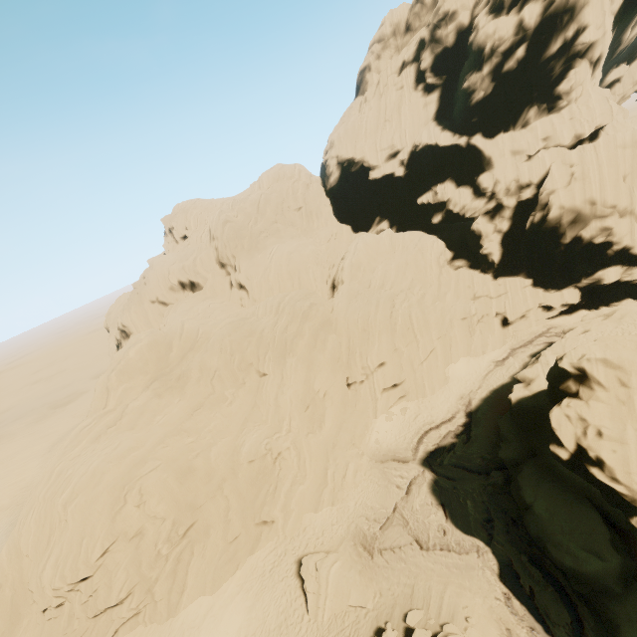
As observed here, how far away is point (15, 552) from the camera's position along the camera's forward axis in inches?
834

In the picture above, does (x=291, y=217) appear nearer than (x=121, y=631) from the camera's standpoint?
No

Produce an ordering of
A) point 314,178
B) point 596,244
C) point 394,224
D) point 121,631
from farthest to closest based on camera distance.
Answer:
point 314,178
point 394,224
point 596,244
point 121,631

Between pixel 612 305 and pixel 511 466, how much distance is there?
26.2 m

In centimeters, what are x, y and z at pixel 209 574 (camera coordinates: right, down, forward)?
(-759, 1784, 2217)

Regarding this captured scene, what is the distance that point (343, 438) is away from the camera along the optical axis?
2850cm

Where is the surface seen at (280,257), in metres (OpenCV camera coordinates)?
(-4.85, -7.74, 40.28)

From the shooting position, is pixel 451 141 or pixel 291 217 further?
pixel 291 217

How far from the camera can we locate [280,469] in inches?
1044

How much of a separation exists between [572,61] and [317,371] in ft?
122

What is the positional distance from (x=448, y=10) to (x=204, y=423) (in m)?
52.5

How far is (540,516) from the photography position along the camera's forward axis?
58.8 ft

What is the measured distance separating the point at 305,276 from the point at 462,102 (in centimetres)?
2654

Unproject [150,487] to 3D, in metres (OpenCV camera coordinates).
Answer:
(-11.25, 11.31, 21.36)

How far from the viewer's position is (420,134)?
134 feet

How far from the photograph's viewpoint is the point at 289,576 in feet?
71.3

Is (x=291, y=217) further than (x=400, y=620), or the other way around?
(x=291, y=217)

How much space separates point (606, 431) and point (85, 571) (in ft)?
94.3

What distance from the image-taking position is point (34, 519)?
2114 centimetres

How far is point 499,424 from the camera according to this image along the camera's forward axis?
25.3 meters

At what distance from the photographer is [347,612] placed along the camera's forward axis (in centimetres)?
1872

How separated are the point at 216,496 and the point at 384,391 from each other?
57.5 feet

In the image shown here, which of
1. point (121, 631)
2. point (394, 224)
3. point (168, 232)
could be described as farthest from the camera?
point (168, 232)
